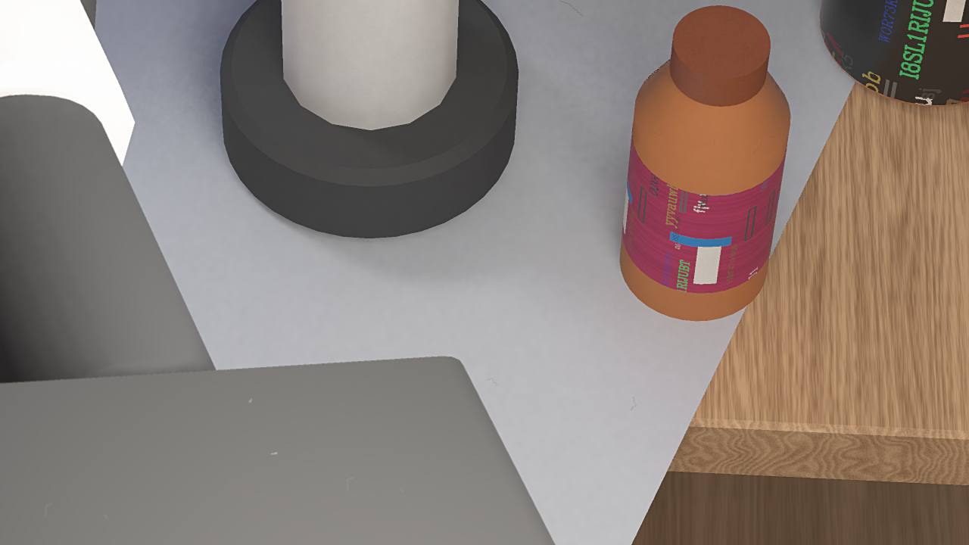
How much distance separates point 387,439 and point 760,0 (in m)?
0.590

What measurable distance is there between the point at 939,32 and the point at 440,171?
0.175 meters

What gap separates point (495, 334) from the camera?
1082 mm

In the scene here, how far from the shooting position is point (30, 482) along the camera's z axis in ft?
1.863

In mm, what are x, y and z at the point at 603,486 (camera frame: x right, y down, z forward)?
(37, 67, 1047)

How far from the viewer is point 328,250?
110.2cm

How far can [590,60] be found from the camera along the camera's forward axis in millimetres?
1157

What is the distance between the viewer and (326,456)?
1.976ft

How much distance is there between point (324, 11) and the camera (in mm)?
1049

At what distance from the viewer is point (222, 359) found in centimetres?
107.3

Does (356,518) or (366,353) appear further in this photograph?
(366,353)

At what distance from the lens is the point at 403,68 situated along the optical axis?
42.07 inches

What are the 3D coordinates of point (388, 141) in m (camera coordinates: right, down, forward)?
(-0.031, -0.043, 1.086)

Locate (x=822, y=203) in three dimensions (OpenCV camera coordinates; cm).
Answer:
(11.4, -2.3, 112.1)

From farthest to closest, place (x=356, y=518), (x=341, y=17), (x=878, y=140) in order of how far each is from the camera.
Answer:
(x=878, y=140), (x=341, y=17), (x=356, y=518)

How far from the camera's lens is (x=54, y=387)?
0.585m

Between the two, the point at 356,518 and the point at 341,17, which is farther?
the point at 341,17

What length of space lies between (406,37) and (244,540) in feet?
1.618

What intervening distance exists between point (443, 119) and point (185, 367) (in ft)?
1.622

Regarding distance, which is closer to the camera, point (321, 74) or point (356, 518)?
point (356, 518)

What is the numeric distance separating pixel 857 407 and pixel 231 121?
8.86 inches

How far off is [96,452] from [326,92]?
0.509 m

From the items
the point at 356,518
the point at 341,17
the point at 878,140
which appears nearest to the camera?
the point at 356,518
